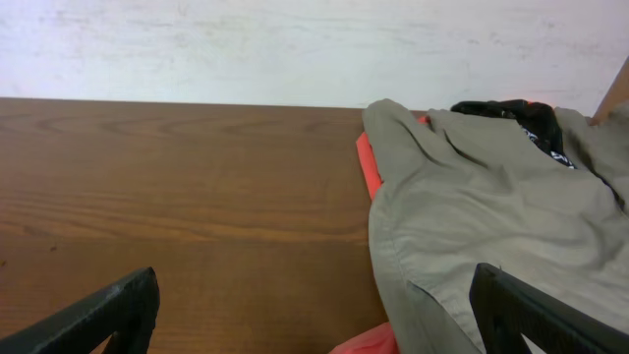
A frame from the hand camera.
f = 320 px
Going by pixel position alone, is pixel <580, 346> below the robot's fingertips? yes
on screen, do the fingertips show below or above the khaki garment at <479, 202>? below
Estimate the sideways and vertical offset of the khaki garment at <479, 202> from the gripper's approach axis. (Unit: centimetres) right: 18.0cm; down: 9.8cm
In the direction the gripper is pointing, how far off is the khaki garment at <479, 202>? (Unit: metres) roughly 0.232m
